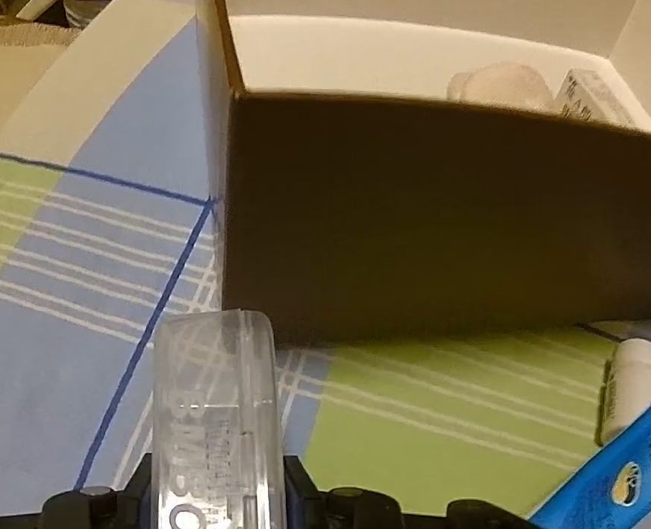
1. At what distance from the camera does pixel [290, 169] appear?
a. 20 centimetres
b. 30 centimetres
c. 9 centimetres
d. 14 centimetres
d
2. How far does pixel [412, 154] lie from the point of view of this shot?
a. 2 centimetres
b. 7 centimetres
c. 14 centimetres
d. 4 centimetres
c
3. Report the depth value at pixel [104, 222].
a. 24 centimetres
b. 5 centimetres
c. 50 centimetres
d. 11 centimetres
a
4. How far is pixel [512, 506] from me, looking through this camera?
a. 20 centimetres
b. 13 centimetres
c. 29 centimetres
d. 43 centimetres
a
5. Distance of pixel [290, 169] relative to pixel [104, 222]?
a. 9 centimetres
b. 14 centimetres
b
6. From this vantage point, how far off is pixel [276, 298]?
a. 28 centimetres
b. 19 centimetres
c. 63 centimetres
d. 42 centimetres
b
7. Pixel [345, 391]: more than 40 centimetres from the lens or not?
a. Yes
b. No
b
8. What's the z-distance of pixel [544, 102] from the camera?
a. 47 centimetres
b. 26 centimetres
b
